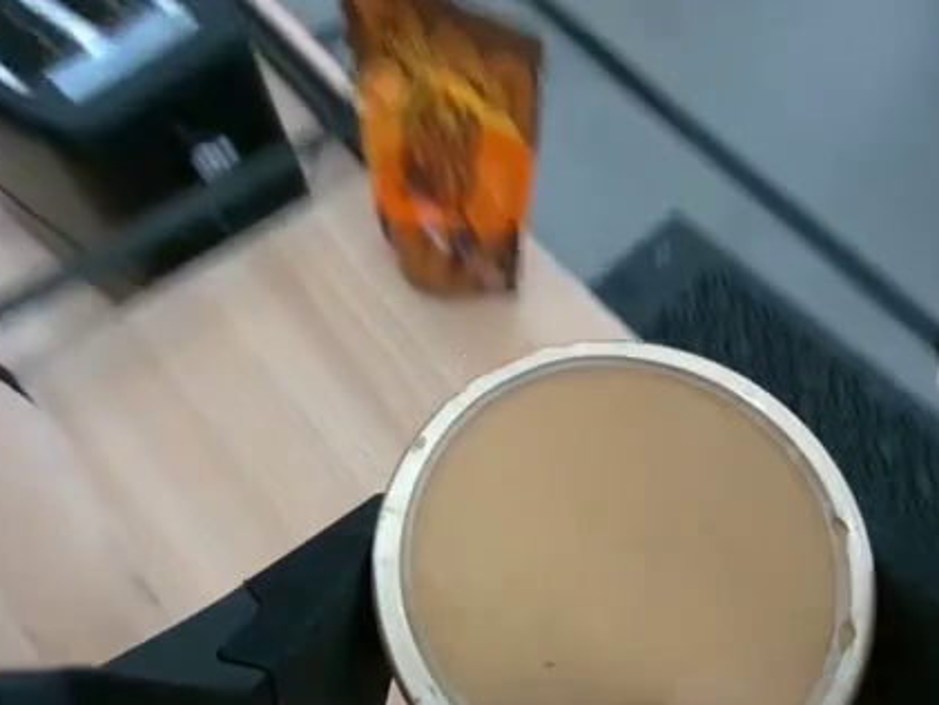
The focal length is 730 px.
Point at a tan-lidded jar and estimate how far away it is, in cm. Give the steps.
Pixel: (623, 570)
Edges: (375, 575), (871, 568)
Size in the image = √((871 - 375)² + (575 - 568)²) = 496 px
Physical size ≈ 5.7 cm
Depth = focal length · physical size / size in the image = 730 · 5.7 / 496 = 8.4 cm
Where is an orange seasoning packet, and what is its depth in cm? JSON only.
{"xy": [451, 65], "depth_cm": 22.3}
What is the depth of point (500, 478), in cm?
9.1
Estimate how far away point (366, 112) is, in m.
0.262
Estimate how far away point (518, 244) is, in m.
0.273
